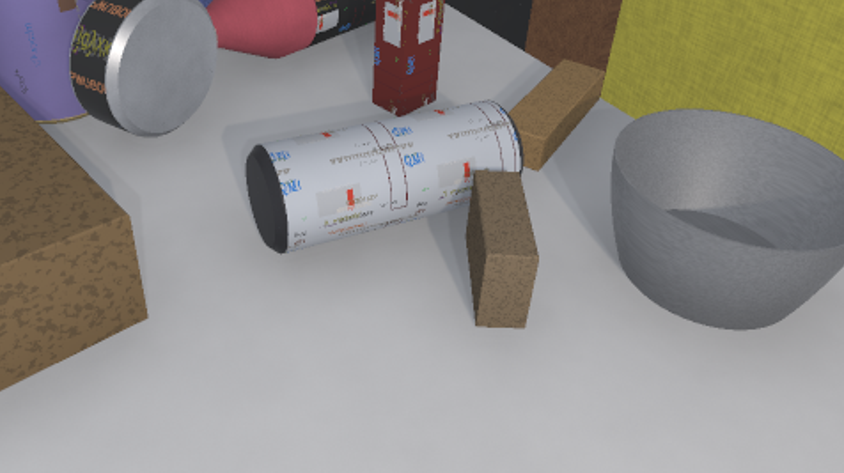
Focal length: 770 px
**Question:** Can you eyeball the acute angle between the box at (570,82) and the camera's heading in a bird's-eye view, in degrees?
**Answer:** Roughly 27 deg

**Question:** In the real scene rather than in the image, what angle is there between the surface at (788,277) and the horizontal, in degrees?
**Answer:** Roughly 80 deg

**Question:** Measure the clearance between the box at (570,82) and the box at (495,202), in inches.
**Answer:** Roughly 3 in

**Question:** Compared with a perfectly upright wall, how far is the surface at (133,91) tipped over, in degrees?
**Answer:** Roughly 0 deg

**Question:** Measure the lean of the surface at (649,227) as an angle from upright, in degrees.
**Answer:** Roughly 8 deg

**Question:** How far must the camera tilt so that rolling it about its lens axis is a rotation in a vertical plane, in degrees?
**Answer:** Roughly 39 deg

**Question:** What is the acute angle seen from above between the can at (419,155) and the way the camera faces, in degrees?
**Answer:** Roughly 60 deg

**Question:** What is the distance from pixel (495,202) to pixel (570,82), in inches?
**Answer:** Roughly 7 in

